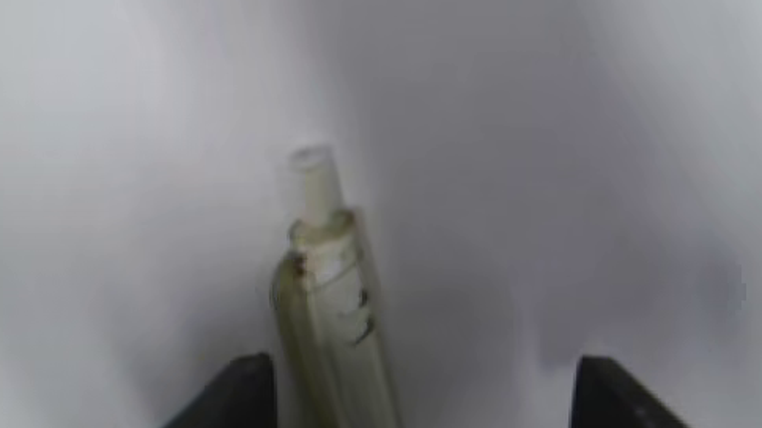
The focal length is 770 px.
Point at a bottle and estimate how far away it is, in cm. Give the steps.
Position in the image: (323, 296)
Edge pixels: (309, 392), (389, 376)
Size in the image = √((389 − 309)² + (392 − 376)²) = 82 px
Physical size ≈ 1.4 cm
Depth = focal length × physical size ÷ size in the image = 770 × 1.4 ÷ 82 = 13.1 cm
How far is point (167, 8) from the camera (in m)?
0.112
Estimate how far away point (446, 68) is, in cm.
11.9
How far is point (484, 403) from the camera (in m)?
0.140
